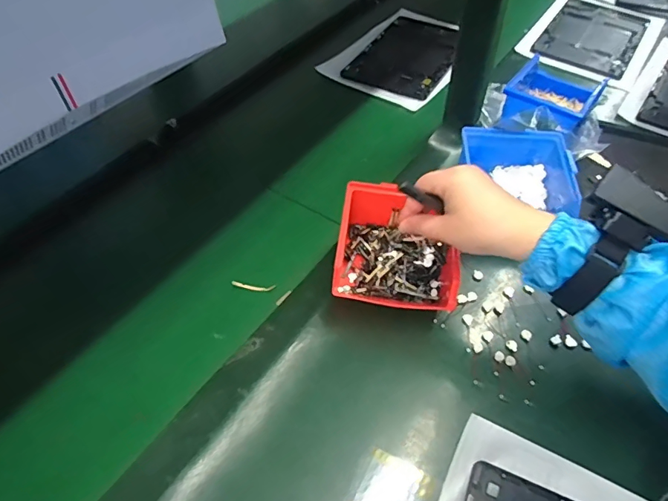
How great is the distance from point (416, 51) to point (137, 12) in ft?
1.566

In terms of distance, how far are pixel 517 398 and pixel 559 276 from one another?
5.45 inches

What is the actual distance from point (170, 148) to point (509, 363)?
805 mm

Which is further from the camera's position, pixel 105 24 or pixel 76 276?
pixel 76 276

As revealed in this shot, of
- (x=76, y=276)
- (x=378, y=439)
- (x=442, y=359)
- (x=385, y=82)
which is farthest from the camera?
(x=76, y=276)

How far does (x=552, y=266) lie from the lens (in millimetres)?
330

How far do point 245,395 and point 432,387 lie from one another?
17.5 cm

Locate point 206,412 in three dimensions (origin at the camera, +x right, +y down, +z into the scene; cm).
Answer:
(-11.6, 14.8, 40.1)

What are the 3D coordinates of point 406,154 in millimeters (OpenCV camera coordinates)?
(111, -145, 681)

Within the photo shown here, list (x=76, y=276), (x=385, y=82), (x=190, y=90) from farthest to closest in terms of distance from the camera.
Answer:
(x=190, y=90) → (x=76, y=276) → (x=385, y=82)

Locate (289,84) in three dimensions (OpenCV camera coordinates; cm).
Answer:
(-9.0, -33.7, 93.1)

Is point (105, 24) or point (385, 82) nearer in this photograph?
point (105, 24)

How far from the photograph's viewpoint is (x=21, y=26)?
0.444 meters

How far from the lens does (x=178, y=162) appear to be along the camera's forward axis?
96.4cm

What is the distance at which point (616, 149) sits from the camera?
0.597 m

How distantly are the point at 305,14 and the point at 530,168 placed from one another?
5.561 feet

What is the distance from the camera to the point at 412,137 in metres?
0.681

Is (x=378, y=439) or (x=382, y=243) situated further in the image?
(x=382, y=243)

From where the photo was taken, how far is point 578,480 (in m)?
0.346

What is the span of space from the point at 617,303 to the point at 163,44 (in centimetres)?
54.8

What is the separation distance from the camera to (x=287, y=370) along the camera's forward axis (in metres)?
0.420

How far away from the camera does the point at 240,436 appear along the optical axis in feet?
1.251

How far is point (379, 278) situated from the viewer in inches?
18.41
